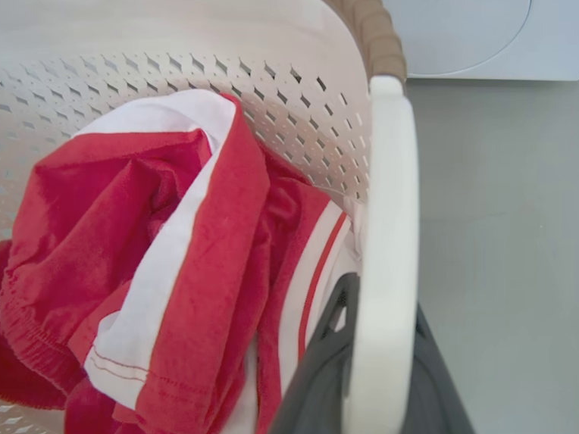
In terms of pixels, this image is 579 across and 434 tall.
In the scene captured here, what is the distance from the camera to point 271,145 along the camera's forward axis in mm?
213

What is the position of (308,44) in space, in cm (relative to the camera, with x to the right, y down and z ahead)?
(0.8, -6.6, 14.8)

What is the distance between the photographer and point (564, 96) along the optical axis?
0.735 feet

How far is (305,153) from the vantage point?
0.674 ft

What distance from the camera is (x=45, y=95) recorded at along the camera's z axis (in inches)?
8.98

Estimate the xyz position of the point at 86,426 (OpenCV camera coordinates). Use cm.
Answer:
(-10.1, 10.4, 19.7)

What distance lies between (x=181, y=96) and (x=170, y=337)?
0.12 m

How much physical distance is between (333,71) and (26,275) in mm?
178

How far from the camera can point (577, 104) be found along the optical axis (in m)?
0.22

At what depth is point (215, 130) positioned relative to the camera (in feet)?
0.64

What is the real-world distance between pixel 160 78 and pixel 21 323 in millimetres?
139

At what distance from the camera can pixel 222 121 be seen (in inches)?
7.62

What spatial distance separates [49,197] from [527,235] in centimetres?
27.1

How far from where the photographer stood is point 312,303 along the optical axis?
189 millimetres

